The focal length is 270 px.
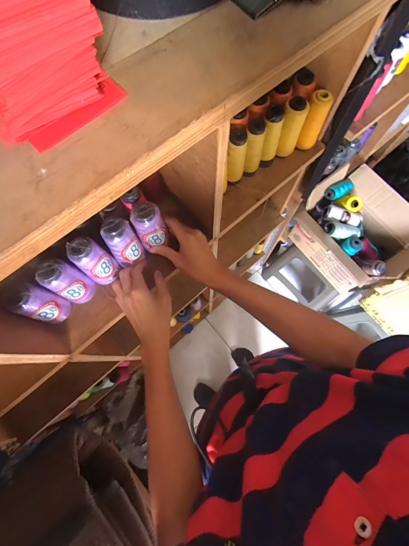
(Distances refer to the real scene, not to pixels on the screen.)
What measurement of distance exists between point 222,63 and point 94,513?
60.8 cm

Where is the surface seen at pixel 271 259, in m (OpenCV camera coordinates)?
(0.378, -0.077, 1.499)

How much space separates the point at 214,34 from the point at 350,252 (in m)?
0.741

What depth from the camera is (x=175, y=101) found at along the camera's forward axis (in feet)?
0.789

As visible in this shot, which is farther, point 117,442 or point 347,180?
point 117,442

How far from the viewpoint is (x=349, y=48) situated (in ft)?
1.370

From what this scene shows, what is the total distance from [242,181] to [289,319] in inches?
12.16

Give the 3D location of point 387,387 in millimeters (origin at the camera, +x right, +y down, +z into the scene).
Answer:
(172, 107, 250)

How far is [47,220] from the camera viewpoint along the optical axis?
20.5cm

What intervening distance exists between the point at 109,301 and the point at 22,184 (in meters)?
0.291

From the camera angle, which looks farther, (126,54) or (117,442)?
(117,442)

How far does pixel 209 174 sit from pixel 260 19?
0.157 m

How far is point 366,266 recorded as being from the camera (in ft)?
2.659

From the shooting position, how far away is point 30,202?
0.689 feet

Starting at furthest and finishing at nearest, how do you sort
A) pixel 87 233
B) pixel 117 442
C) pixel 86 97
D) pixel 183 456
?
pixel 117 442 → pixel 87 233 → pixel 183 456 → pixel 86 97

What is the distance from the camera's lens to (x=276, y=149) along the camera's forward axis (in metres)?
0.526

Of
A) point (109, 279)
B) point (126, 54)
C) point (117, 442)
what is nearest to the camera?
point (126, 54)

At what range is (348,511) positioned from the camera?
0.604 feet

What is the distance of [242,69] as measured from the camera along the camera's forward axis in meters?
0.252

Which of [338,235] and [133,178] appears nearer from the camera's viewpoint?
[133,178]

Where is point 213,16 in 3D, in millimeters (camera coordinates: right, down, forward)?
(9, -262, 271)

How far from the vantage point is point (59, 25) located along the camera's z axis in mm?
181

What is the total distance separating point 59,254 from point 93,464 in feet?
1.395
